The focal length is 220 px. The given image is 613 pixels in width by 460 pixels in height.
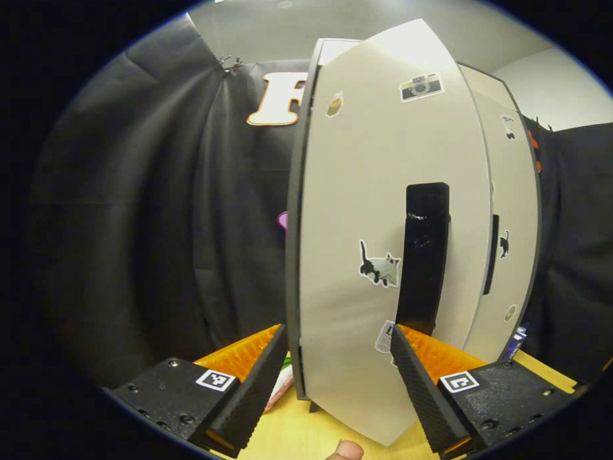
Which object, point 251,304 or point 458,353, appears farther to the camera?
point 251,304

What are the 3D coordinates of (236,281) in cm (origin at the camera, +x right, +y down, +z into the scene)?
(-24.6, 19.5, 68.8)

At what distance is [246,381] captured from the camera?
69mm

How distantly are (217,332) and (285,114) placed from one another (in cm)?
87.4

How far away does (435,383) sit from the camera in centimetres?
5.7

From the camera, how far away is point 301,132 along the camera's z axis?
298 millimetres

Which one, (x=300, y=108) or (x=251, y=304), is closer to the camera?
(x=300, y=108)

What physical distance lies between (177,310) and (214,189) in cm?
43.9

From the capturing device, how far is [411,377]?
74 millimetres

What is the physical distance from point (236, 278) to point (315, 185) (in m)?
0.544

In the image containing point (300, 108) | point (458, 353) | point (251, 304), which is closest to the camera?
point (458, 353)

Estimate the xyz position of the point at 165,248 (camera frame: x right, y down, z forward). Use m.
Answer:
(-0.385, 0.052, 0.486)

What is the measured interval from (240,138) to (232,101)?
0.692 ft

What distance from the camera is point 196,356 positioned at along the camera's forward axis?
50.0cm

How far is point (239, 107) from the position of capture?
2.106 feet

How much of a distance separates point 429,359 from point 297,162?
0.987ft

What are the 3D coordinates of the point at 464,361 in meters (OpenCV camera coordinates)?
(0.076, 0.077, 0.066)

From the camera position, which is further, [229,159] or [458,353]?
[229,159]

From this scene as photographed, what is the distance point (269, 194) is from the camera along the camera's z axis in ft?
2.156

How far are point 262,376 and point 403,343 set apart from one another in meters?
0.085

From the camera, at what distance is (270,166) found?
64.8 centimetres

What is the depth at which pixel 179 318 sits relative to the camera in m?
0.486

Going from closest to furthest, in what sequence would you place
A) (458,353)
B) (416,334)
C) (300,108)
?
1. (458,353)
2. (416,334)
3. (300,108)
